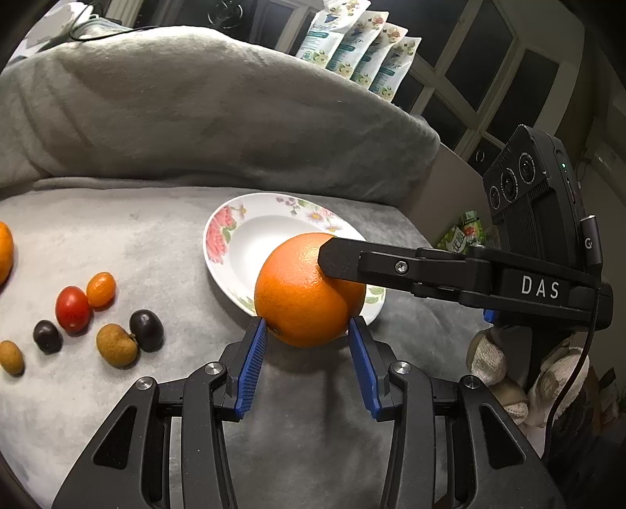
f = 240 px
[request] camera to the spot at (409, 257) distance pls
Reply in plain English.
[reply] The estimated depth of the spot at (409, 257) from the camera is 9.3 cm.
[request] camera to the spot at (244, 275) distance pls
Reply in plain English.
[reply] The estimated depth of the spot at (244, 275) from the camera is 20.0 cm.
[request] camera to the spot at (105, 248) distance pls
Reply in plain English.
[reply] The estimated depth of the spot at (105, 248) from the camera is 16.3 cm.
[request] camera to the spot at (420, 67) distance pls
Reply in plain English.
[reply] The estimated depth of the spot at (420, 67) from the camera is 91.7 cm.
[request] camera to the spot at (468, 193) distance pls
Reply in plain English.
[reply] The estimated depth of the spot at (468, 193) from the camera is 59.7 cm.
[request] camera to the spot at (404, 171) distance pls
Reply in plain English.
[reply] The estimated depth of the spot at (404, 171) from the camera is 42.1 cm.
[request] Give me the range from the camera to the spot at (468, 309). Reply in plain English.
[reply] Measured from the camera, the spot at (468, 309) is 30.9 cm away.
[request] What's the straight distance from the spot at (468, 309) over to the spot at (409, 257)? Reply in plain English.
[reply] The straight-line distance between the spot at (468, 309) and the spot at (409, 257) is 31.0 cm.
